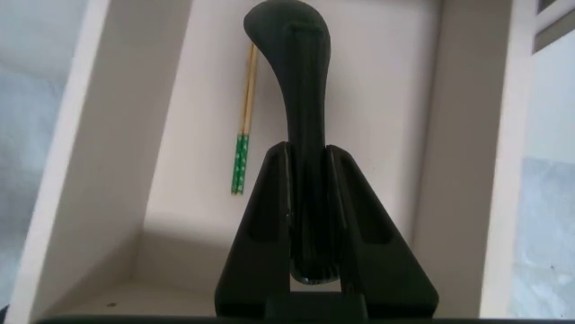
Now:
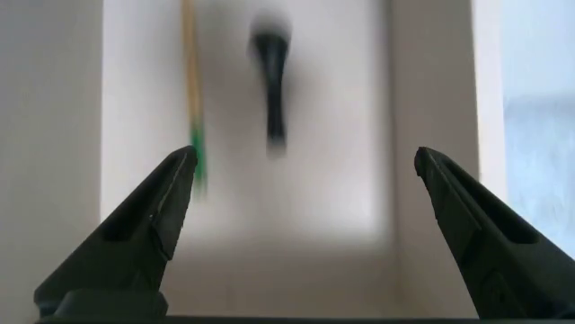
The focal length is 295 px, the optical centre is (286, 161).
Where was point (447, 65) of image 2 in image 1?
[475, 149]
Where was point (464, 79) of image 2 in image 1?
[487, 166]
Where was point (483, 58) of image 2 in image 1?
[507, 151]
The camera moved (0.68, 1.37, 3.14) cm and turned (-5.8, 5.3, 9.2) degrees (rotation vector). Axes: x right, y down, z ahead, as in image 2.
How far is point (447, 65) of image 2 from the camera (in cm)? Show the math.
In image 1: (475, 149)
Lens distortion: small
Corrected for the turn = (475, 149) rotated by (5.8, -5.3, -9.2) degrees = (435, 93)
Shift in y = 93 - 65 = 28 px
Pixels from centre = 93 - 161 = -68 px
Depth = (focal length · move down - pixels from centre · move ahead) / shift = (295 · 1.37 - (-68) · 3.14) / 28 = (404.15 - (-213.52)) / 28 = 617.67 / 28 = 22.1 cm
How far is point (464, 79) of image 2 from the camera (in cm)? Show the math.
In image 1: (487, 166)
Lens distortion: small
Corrected for the turn = (487, 166) rotated by (5.8, -5.3, -9.2) degrees = (447, 108)
Shift in y = 108 - 79 = 29 px
Pixels from centre = 108 - 161 = -53 px
Depth = (focal length · move down - pixels from centre · move ahead) / shift = (295 · 1.37 - (-53) · 3.14) / 29 = (404.15 - (-166.42)) / 29 = 570.57 / 29 = 19.7 cm
